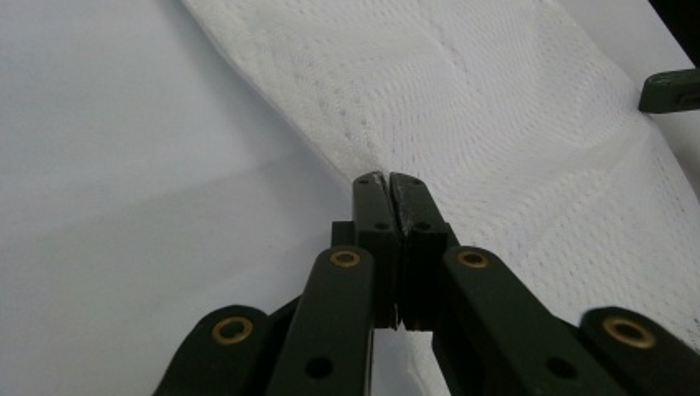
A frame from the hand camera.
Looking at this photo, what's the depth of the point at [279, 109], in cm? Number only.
13.2
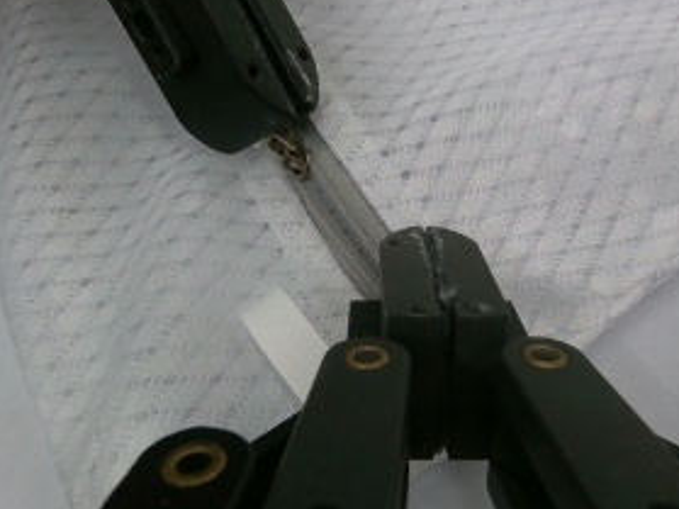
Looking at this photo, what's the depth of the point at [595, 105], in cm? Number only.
12.3
